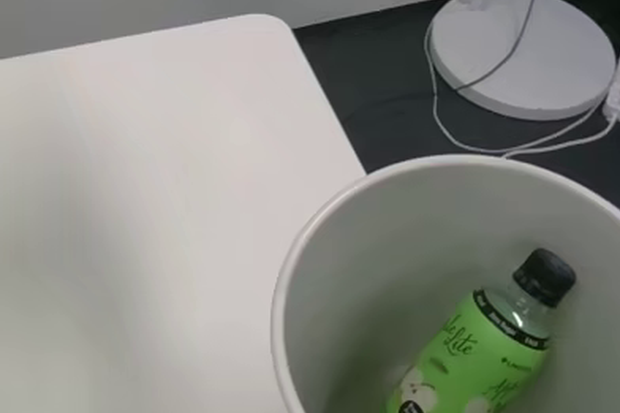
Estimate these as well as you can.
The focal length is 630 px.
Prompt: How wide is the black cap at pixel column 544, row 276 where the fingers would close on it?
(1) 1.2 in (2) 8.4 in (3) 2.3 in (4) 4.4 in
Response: (1) 1.2 in

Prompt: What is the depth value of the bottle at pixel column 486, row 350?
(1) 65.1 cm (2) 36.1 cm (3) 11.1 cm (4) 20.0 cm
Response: (2) 36.1 cm

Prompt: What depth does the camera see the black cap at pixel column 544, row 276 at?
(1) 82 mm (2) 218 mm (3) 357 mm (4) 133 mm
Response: (3) 357 mm

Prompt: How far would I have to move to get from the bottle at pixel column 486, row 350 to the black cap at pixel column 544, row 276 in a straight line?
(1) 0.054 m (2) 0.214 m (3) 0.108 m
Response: (1) 0.054 m

